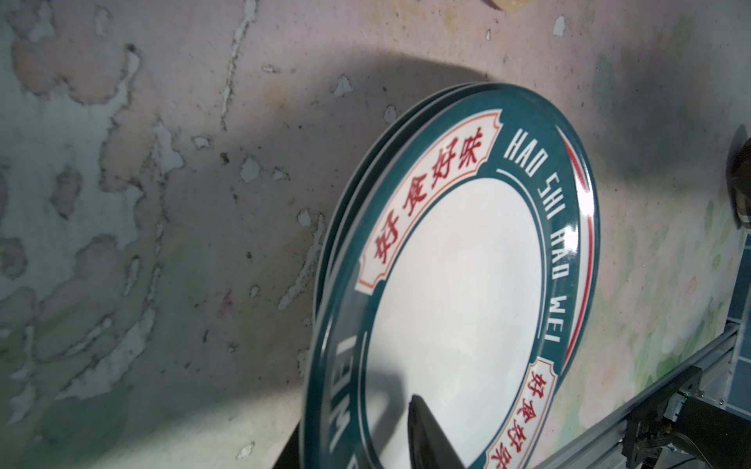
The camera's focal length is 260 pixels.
For this frame, decide whether the end effector is aligned with the round plate at 460,284 to within 3 centimetres. Yes or no?
No
How far does the hand have to reach forward to get level with the round plate at 460,284? A rough figure will do. Write numbers in words.
Four centimetres
